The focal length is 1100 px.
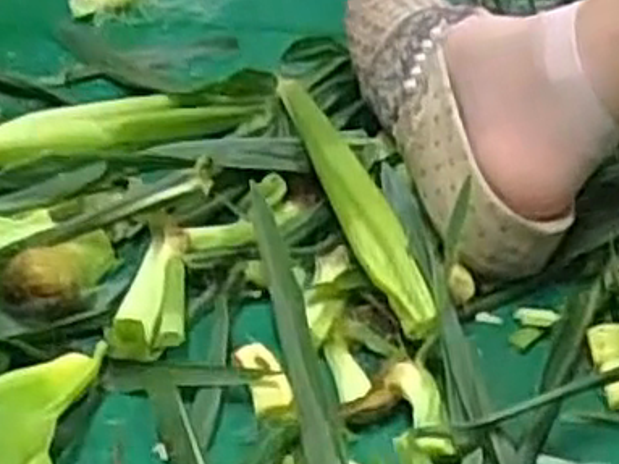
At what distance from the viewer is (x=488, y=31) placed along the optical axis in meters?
0.648

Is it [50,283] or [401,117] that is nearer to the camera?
[50,283]

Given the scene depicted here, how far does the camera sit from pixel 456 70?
25.51 inches

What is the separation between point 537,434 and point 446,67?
0.743ft

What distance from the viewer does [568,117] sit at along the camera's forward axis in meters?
0.589

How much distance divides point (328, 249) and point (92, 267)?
136 mm

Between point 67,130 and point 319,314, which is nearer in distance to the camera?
point 319,314

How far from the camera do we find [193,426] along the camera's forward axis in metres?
0.563

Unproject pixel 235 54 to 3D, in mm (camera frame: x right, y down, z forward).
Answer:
(-54, -128, 824)

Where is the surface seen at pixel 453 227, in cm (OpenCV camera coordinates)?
(7.6, -0.2, 58.4)

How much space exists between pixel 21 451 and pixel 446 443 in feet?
0.657

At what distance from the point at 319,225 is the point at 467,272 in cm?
9.6

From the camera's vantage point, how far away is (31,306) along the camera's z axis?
24.16 inches

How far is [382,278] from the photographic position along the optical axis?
1.956 feet

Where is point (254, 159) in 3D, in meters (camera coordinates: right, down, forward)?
(-0.033, -0.043, 0.675)

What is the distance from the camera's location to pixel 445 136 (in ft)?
2.078

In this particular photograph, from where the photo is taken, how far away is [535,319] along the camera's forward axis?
60.9 cm

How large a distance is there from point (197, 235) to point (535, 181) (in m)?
0.195

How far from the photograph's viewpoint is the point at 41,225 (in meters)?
0.639

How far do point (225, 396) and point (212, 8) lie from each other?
0.395m
